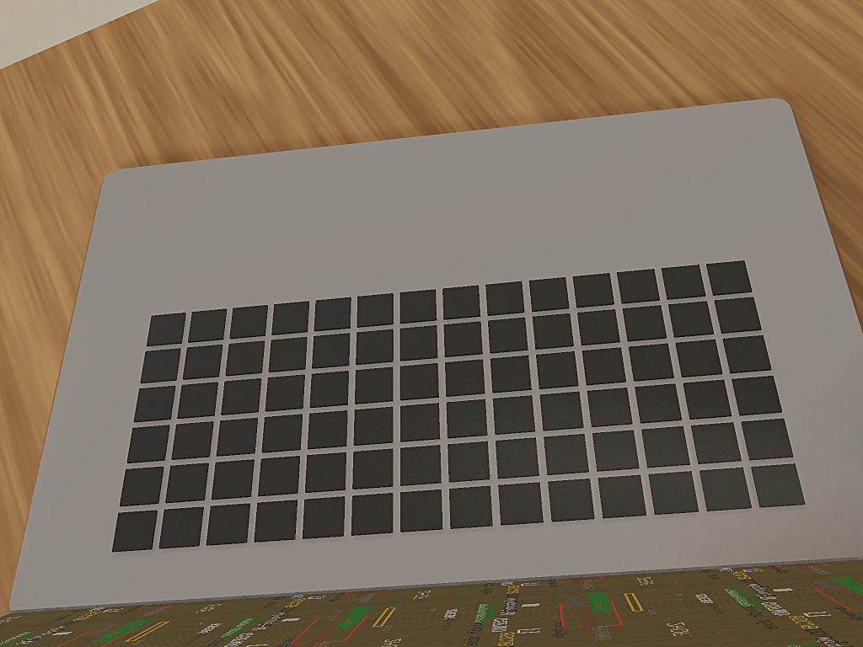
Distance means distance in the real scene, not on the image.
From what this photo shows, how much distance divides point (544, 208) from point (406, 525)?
0.533 feet

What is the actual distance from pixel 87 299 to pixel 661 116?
11.25 inches

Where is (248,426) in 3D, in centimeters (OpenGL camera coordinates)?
(-7.6, -4.3, -40.0)

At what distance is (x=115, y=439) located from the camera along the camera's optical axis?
1.334 feet

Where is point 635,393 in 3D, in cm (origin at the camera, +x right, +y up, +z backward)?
(8.1, -2.8, -38.6)

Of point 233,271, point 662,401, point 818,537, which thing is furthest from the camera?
point 233,271

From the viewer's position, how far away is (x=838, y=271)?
0.405m

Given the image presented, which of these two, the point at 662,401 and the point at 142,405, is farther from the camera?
the point at 142,405

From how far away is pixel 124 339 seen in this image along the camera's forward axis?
435mm

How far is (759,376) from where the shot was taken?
0.382 m

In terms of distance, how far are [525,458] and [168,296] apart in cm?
18.4

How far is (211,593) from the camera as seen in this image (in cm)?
36.4

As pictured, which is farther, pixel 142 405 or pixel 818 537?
pixel 142 405

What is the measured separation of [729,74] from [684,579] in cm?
28.1

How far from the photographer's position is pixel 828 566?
322 millimetres

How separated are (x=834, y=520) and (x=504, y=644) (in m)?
0.163

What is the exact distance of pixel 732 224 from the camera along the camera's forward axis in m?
0.426

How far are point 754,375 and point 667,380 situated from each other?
0.034 m

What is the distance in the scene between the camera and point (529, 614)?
282 mm

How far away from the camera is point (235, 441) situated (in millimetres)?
397

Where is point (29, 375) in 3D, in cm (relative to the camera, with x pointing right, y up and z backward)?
(-18.6, -2.4, -44.7)

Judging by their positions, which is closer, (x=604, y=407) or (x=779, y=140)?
(x=604, y=407)

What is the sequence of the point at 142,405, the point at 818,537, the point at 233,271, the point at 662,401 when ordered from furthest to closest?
the point at 233,271
the point at 142,405
the point at 662,401
the point at 818,537
